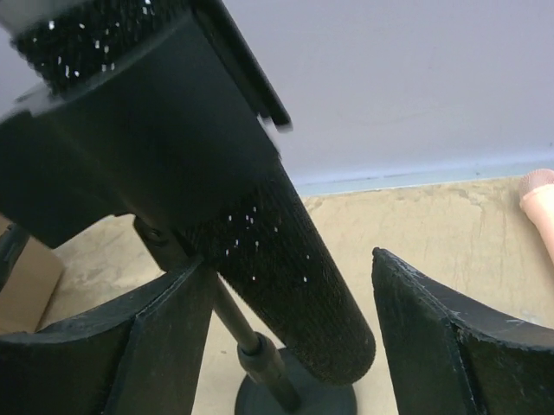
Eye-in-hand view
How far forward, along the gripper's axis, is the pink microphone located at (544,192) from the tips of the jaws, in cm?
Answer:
19.5 centimeters
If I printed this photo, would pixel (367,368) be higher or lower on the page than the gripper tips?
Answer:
lower
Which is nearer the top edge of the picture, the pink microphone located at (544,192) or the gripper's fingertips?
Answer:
the pink microphone located at (544,192)
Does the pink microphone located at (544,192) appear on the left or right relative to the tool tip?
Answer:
right
